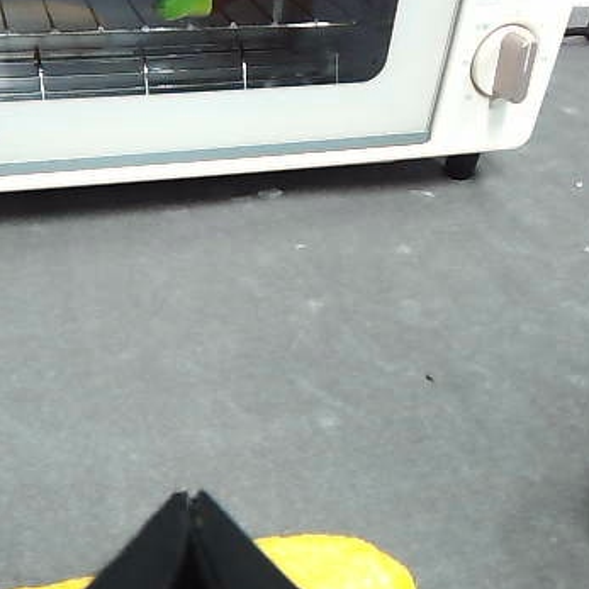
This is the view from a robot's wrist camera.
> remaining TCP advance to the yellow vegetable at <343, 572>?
6.7 centimetres
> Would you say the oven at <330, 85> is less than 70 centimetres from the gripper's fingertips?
yep
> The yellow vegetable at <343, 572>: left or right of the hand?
right
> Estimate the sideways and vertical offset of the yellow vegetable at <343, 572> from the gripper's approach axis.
4.0 centimetres right, 5.3 centimetres down
